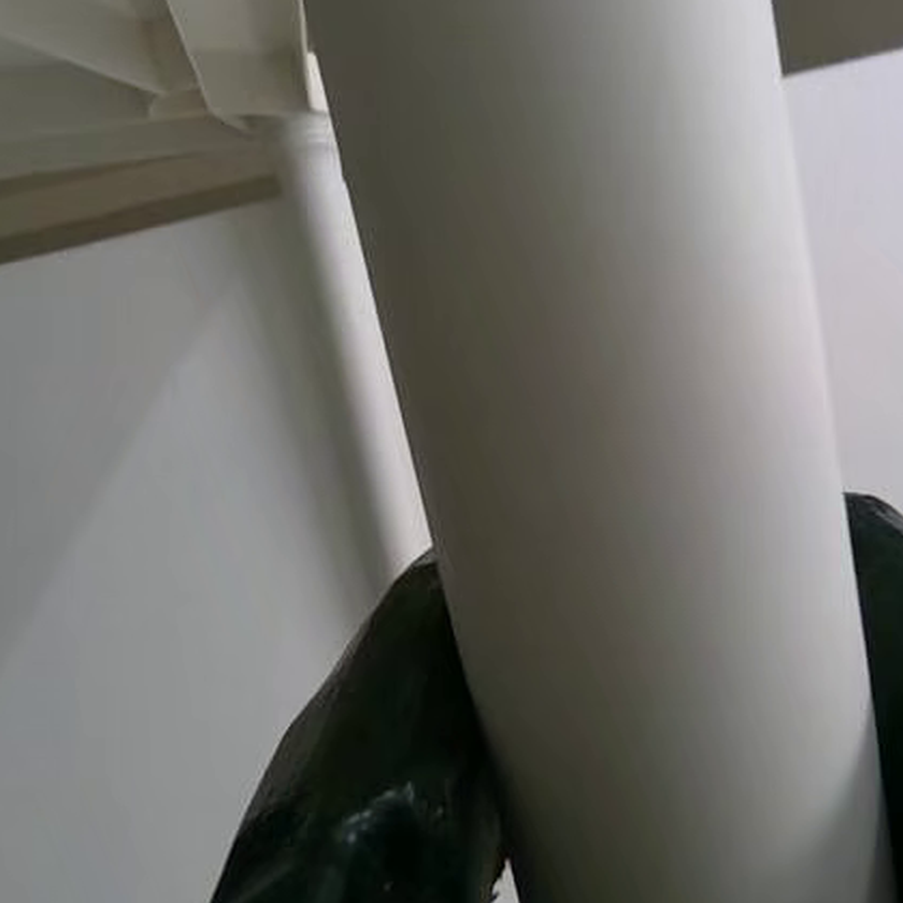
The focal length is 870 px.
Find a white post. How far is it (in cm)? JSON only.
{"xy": [566, 145], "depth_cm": 5.7}
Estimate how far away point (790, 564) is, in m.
0.061
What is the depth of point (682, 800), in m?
0.060
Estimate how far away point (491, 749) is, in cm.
6.9
